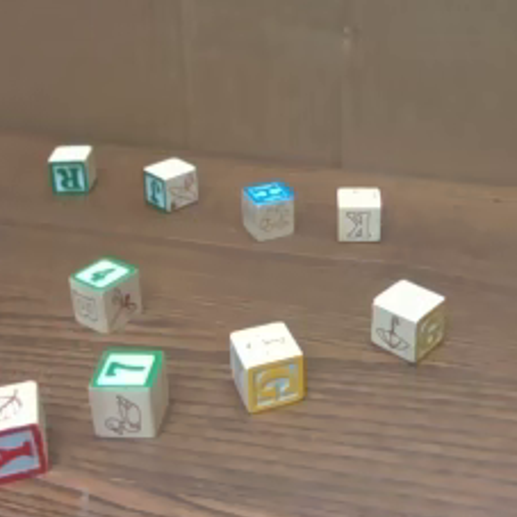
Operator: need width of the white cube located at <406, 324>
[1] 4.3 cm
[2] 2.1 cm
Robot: [1] 4.3 cm
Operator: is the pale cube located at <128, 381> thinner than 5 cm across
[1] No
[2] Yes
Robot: [2] Yes
